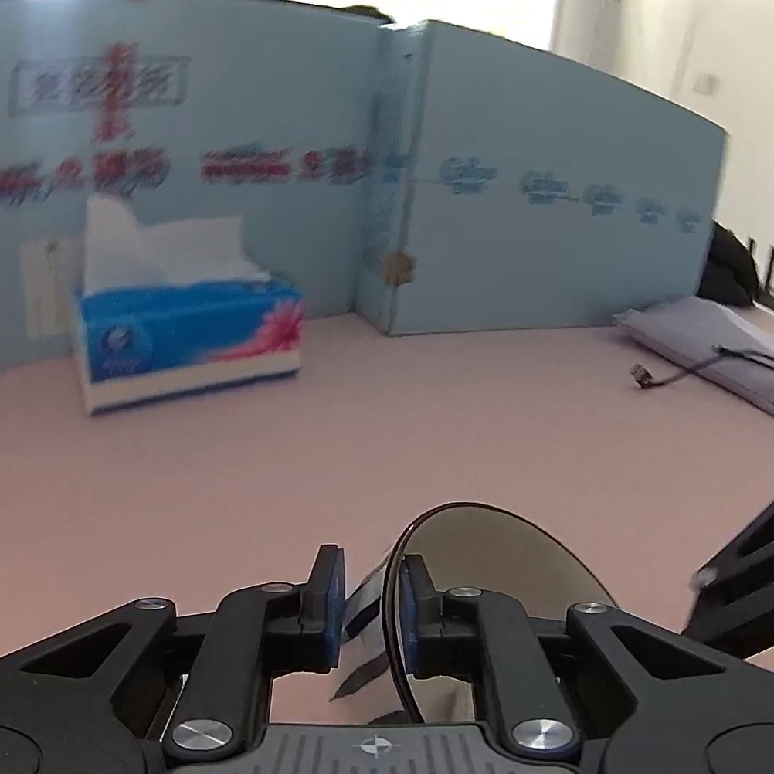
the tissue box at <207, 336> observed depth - 367 mm
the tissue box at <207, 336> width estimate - 73 mm
